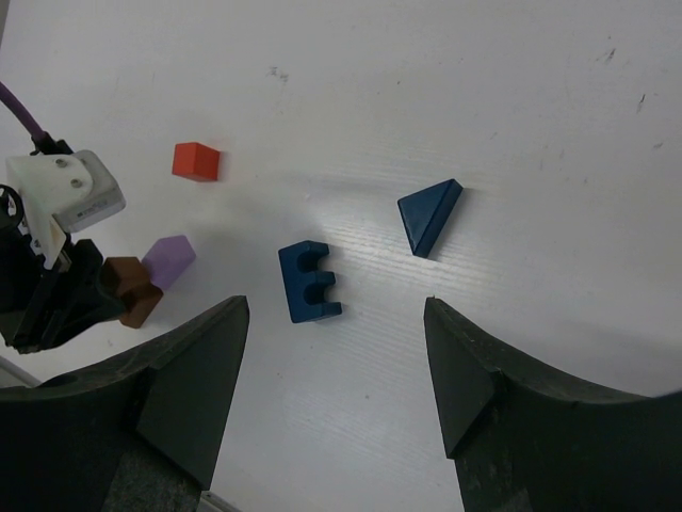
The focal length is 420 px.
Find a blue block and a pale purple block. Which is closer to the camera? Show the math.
Blue block: pixel (306, 283), depth: about 31.3 cm
Pale purple block: pixel (172, 255), depth: about 39.5 cm
Compare the depths: 31.3 < 39.5
Answer: blue block
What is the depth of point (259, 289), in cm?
36.9
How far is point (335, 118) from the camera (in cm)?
34.9
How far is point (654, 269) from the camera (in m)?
0.241
